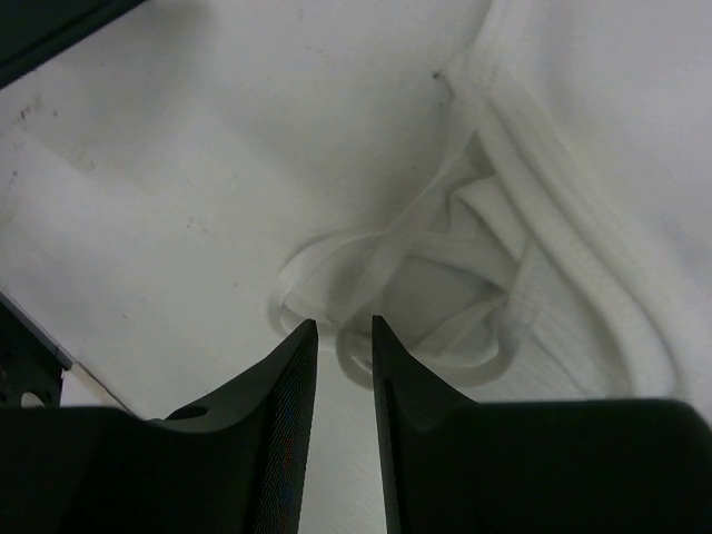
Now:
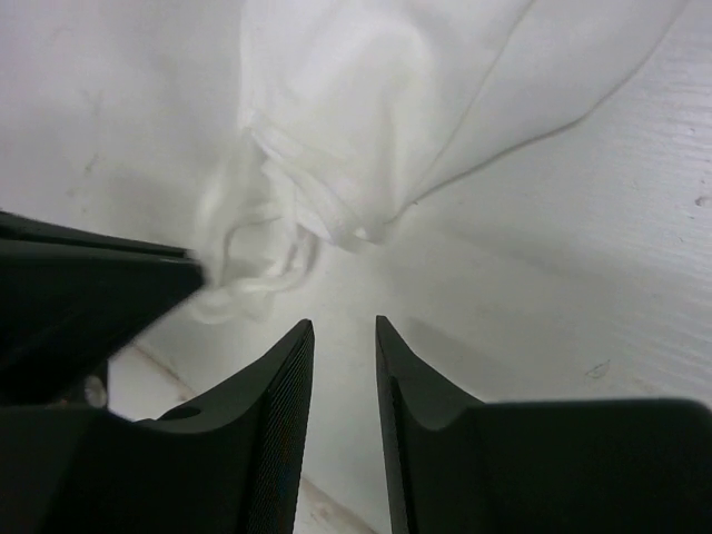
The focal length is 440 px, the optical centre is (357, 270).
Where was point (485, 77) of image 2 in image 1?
out of view
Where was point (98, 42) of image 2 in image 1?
out of view
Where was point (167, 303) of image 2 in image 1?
moved
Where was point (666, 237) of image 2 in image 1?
out of view
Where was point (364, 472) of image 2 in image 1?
out of view
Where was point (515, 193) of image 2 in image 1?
out of view
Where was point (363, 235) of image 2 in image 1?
hidden
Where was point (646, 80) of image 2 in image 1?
out of view
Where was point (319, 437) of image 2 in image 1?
out of view
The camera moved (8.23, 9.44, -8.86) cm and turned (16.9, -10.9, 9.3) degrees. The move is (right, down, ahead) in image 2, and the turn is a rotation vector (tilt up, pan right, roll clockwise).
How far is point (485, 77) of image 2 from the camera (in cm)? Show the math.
In image 1: out of view, so can't triangulate
Depth by eye ≈ 15.7 cm
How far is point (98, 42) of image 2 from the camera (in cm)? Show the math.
In image 1: out of view, so can't triangulate
Depth by eye ≈ 31.5 cm
